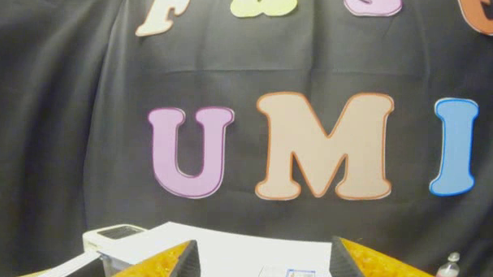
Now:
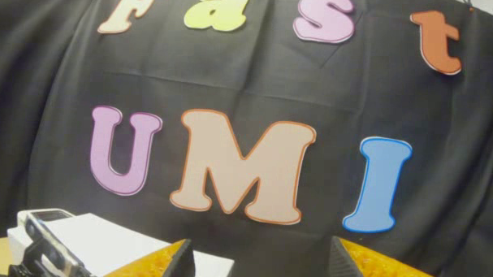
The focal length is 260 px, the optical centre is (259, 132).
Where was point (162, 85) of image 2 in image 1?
[223, 77]
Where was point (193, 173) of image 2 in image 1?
[278, 160]
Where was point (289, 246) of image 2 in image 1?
[383, 220]
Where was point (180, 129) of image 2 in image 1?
[256, 117]
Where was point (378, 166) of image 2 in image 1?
[453, 126]
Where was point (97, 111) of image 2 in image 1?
[153, 115]
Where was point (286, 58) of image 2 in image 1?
[346, 35]
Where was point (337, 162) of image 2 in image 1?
[415, 129]
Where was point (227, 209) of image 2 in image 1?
[317, 192]
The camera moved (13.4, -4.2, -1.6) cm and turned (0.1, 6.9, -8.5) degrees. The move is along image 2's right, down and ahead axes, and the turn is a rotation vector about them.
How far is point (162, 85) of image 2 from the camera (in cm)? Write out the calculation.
Same point in image 1: (223, 77)
Lens distortion: too large to triangulate
Depth by eye ≈ 73.4 cm
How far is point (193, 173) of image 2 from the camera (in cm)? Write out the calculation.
Same point in image 1: (278, 160)
Lens distortion: too large to triangulate
Depth by eye ≈ 68.3 cm
